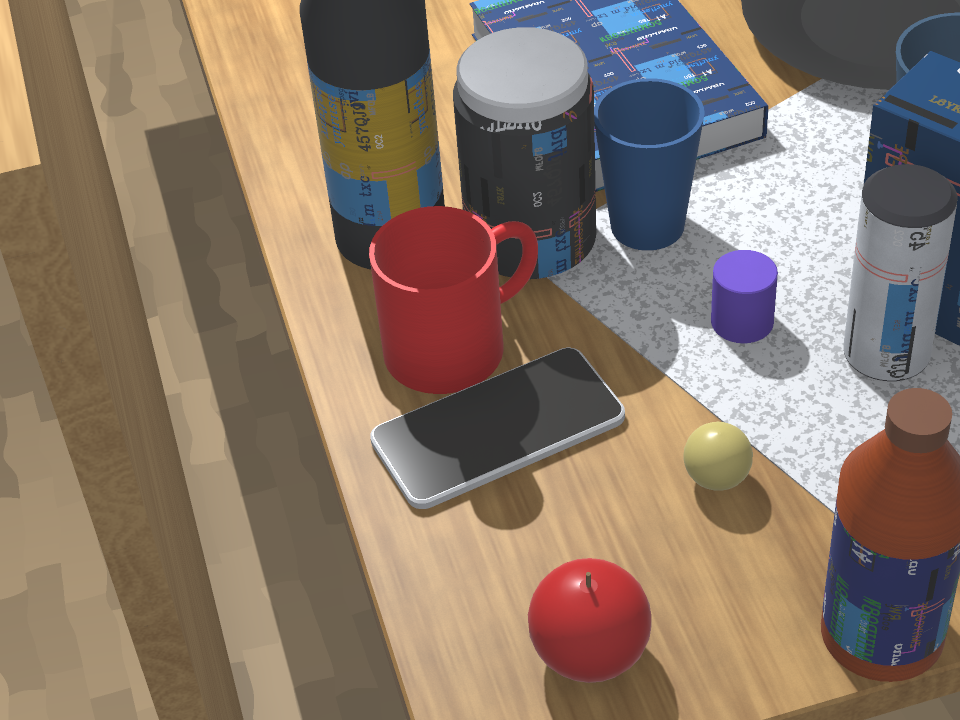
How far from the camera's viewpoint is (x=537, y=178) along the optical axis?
3.696 feet

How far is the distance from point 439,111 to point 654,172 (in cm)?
23.2

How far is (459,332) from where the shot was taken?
3.598ft

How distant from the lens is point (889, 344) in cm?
108.7

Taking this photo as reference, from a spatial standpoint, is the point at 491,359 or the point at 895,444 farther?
the point at 491,359

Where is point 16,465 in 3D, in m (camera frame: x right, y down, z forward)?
(-0.501, 0.114, 1.980)

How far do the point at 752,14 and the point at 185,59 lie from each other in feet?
4.185

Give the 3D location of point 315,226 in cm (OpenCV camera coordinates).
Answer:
(-11.2, -9.1, 124.6)

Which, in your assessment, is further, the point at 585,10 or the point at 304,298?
the point at 585,10

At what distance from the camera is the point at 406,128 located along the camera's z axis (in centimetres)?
113.3

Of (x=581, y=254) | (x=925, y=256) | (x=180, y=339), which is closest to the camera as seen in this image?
(x=925, y=256)

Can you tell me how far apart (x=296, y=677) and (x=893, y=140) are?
3.038ft

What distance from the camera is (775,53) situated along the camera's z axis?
4.320 feet

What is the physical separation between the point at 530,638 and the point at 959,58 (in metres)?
0.512

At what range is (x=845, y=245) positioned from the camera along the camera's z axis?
120.1 cm

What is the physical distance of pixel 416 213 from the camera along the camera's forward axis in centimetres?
112.0

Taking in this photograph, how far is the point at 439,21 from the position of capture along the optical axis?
1.401 meters
